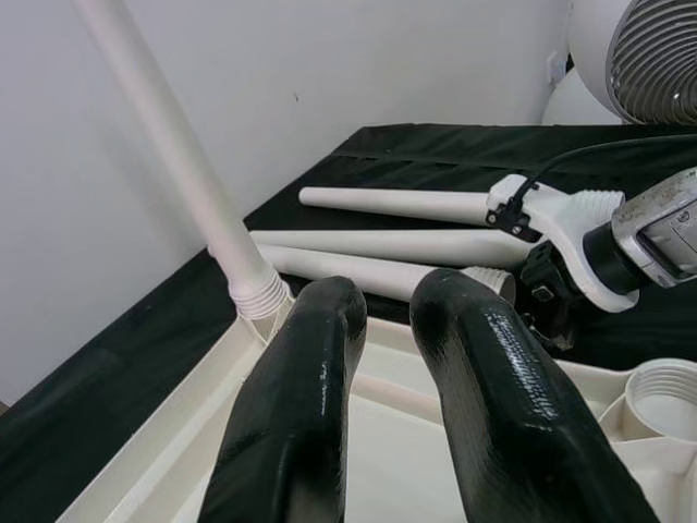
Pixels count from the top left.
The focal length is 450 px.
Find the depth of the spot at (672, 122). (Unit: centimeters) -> 54.6
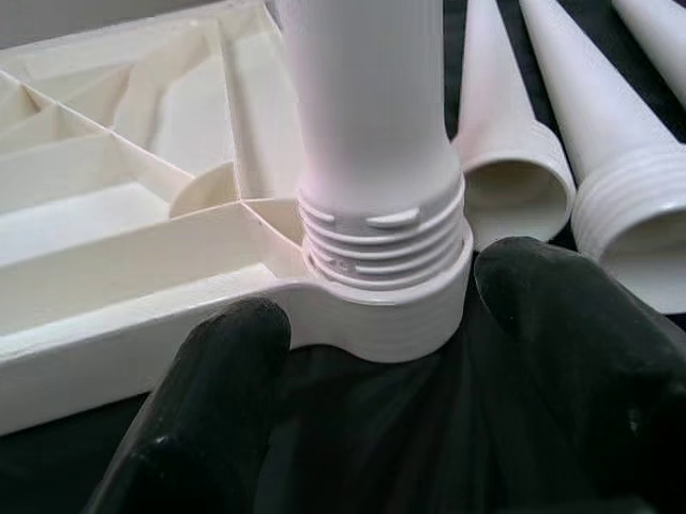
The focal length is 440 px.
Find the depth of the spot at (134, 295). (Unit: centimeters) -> 15.0
